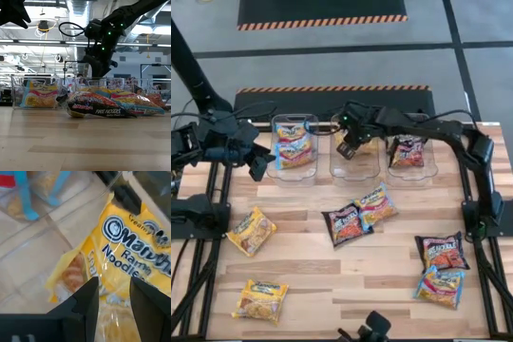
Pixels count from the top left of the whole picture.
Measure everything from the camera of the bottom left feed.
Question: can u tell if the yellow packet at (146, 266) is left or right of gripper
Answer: Right

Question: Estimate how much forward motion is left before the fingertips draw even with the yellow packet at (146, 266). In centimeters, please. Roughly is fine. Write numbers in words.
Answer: Three centimetres

